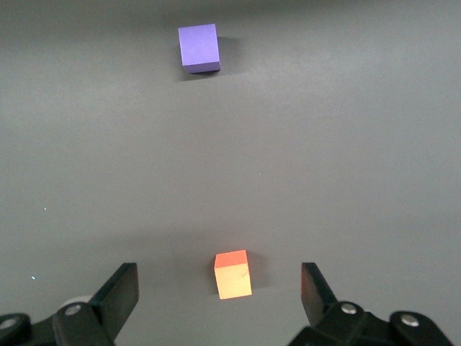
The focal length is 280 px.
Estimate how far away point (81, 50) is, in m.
0.509
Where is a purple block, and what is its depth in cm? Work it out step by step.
Location: (197, 40)
Endpoints: (181, 51), (217, 46)
Span in the image = sqrt((217 - 181)^2 + (51 - 46)^2) = 36 px
Actual span ≈ 6.1 cm
Depth = focal length * actual span / span in the image = 280 * 6.1 / 36 = 47.4 cm
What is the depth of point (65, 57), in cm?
51.1
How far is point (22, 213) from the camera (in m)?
0.553
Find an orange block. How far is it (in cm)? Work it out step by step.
Location: (231, 264)
Endpoints: (228, 252), (236, 297)
Span in the image = sqrt((236 - 228)^2 + (297 - 252)^2) = 46 px
Actual span ≈ 8.4 cm
Depth = focal length * actual span / span in the image = 280 * 8.4 / 46 = 51.1 cm
